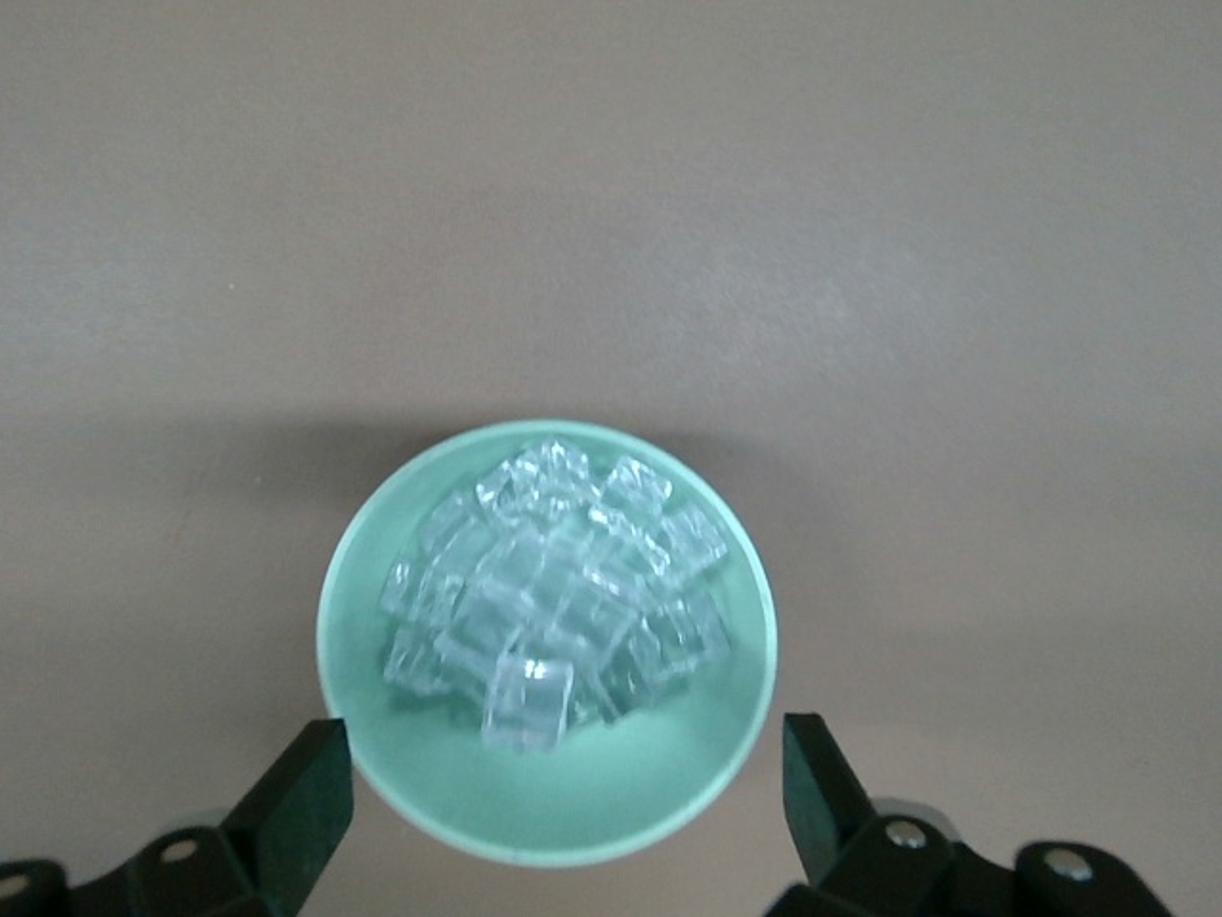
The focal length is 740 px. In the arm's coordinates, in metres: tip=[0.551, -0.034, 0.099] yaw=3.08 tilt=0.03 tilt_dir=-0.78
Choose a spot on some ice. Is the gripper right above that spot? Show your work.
Ice: at (554, 593)
Going straight down, the gripper lands at: (584, 623)
Error right in the image ≈ -0.010 m
Error up in the image ≈ 0.010 m
Image right, in the arm's axes = (cos(yaw), sin(yaw)) = (cos(3.08), sin(3.08)) = (-0.998, 0.062)
Image up, in the arm's axes = (-sin(yaw), cos(yaw)) = (-0.062, -0.998)
Move = error right · image right + error up · image up = -0.010 · (-0.998, 0.062) + 0.010 · (-0.062, -0.998) = (0.009, -0.011) m
Target = tip + move = (0.551, -0.034) + (0.009, -0.011) = (0.560, -0.045) m
Distance to move = √(0.009² + (-0.011)²) = 0.014 m
Lined up (within 0.02 m)? 0.014 < 0.02, so yes
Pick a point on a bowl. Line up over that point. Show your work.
Bowl: at (573, 814)
Going straight down, the gripper lands at: (584, 623)
Error right in the image ≈ -0.004 m
Error up in the image ≈ -0.058 m
Image right, in the arm's axes = (cos(yaw), sin(yaw)) = (cos(3.08), sin(3.08)) = (-0.998, 0.062)
Image up, in the arm's axes = (-sin(yaw), cos(yaw)) = (-0.062, -0.998)
Move = error right · image right + error up · image up = -0.004 · (-0.998, 0.062) + (-0.058) · (-0.062, -0.998) = (0.008, 0.058) m
Target = tip + move = (0.551, -0.034) + (0.008, 0.058) = (0.559, 0.024) m
Distance to move = √(0.008² + 0.058²) = 0.059 m
Already lined up (within 0.02 m)? 0.059 ≥ 0.02, so no
